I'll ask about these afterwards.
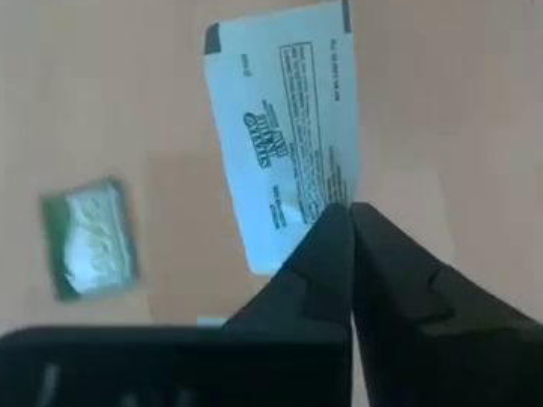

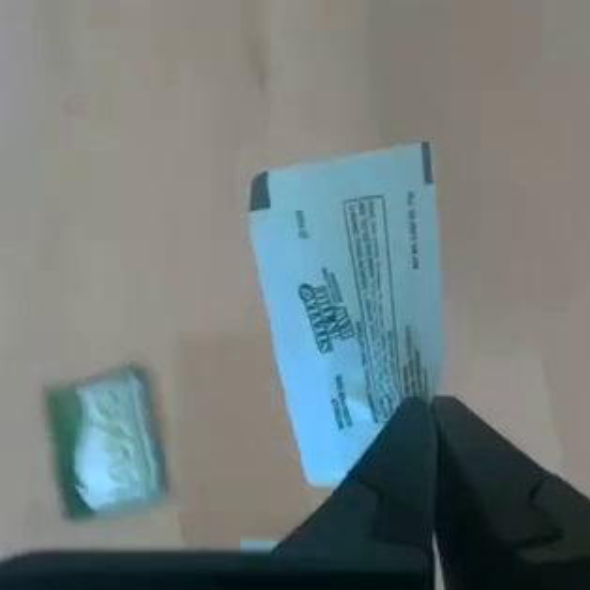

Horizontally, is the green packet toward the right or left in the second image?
left
